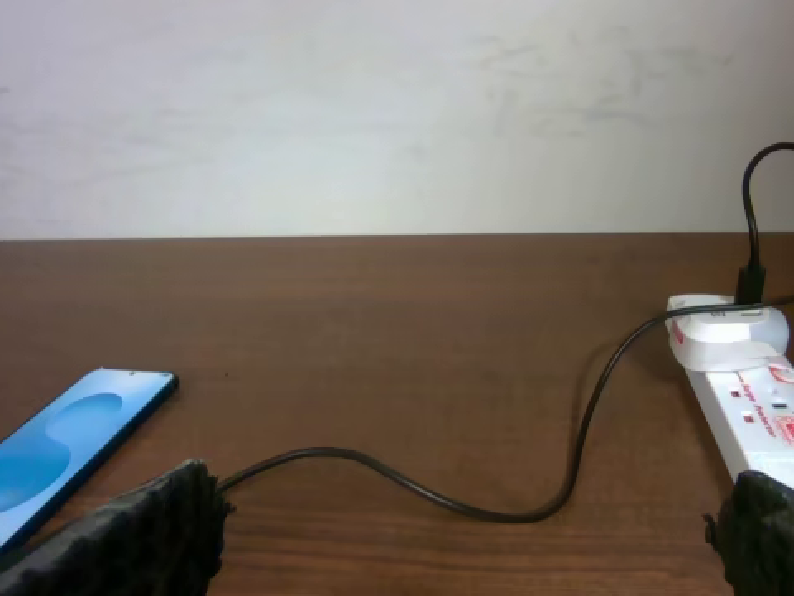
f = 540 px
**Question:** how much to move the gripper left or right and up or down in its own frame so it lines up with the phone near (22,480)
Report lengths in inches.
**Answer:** 10.4 inches to the left, 6.1 inches down

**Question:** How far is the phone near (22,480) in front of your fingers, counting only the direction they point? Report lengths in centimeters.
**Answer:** 16.2 centimeters

